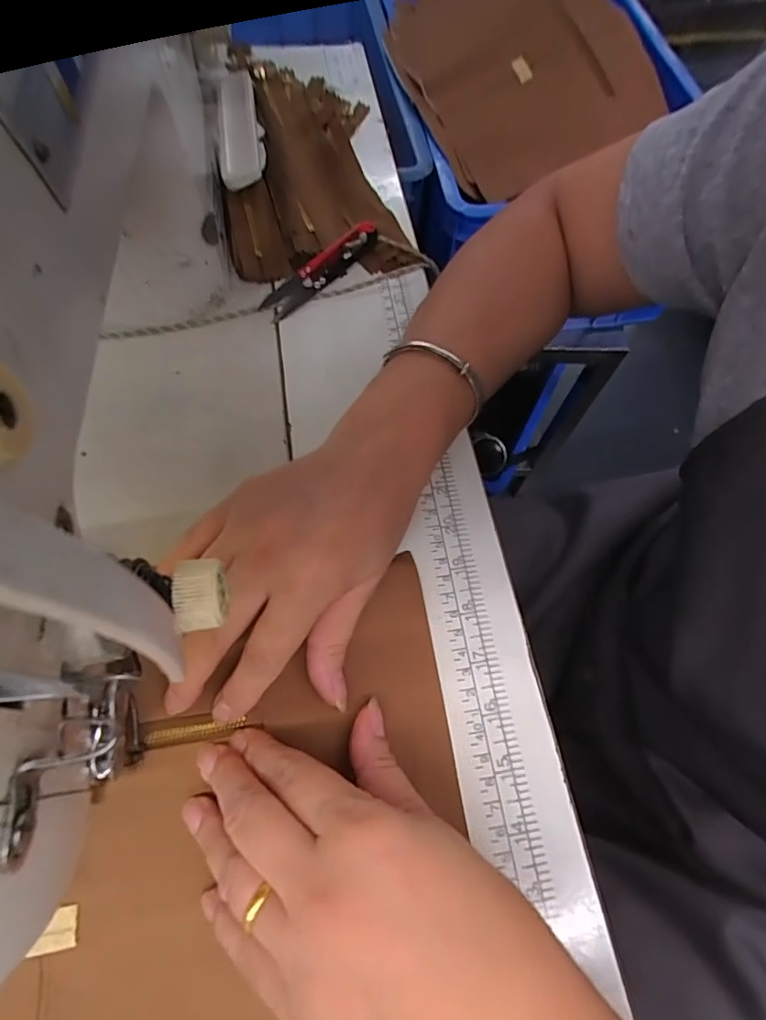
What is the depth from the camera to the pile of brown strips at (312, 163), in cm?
41.5
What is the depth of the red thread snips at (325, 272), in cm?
36.9
